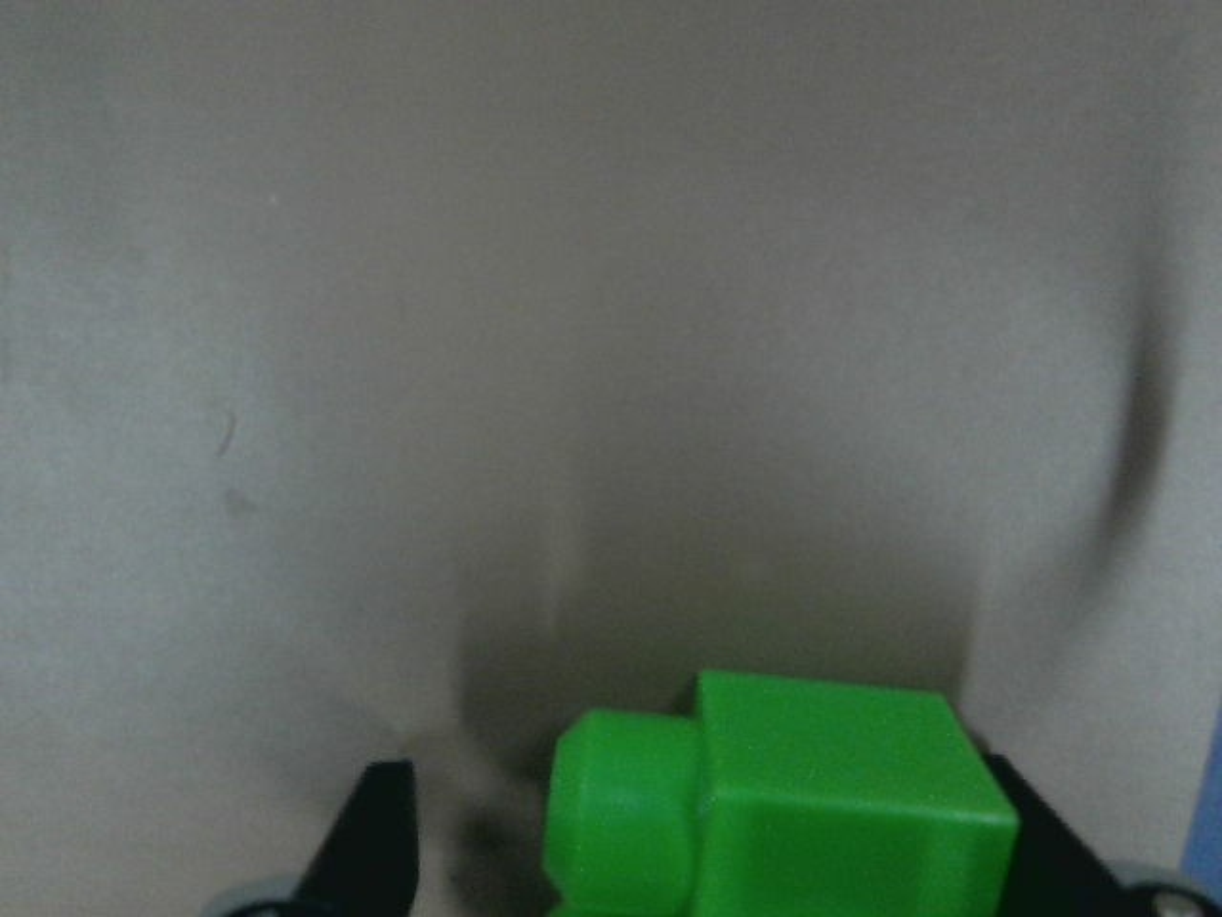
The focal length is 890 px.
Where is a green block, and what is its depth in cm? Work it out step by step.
Position in the image: (804, 797)
Edge pixels: (552, 794), (1003, 794)
Size in the image = 1003 - 552 = 451 px
Real size ≈ 6.0 cm
Depth = focal length · real size / size in the image = 890 · 6.0 / 451 = 11.8 cm
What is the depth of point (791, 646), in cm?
14.3
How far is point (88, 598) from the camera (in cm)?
14.3
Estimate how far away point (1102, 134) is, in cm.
12.1
